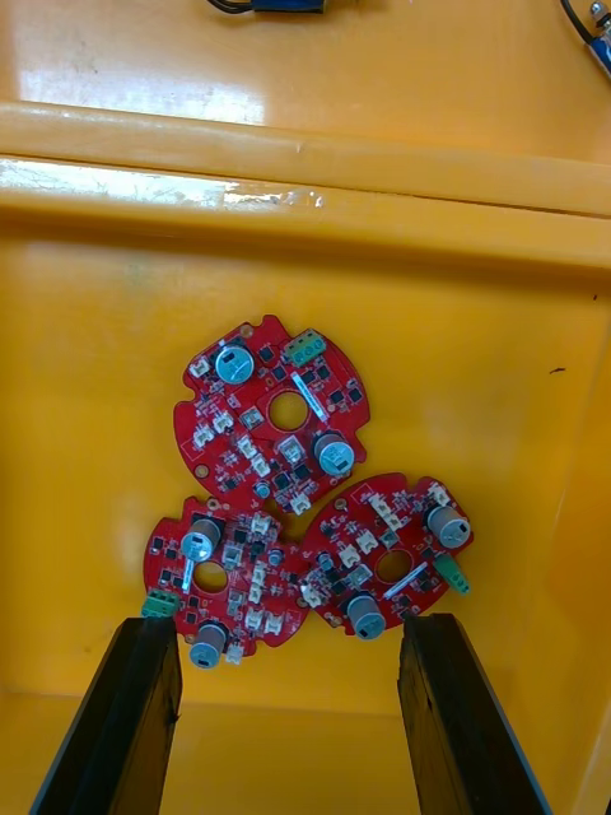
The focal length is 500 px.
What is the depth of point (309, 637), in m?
0.283
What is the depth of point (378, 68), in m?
0.204
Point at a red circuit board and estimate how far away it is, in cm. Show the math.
Pixel: (334, 389)
Edges: (195, 477), (346, 357)
Size in the image = sqrt((346 - 195)^2 + (477 - 357)^2) = 193 px
Real size ≈ 9.1 cm
Depth = focal length * real size / size in the image = 500 * 9.1 / 193 = 23.6 cm
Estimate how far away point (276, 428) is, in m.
0.238
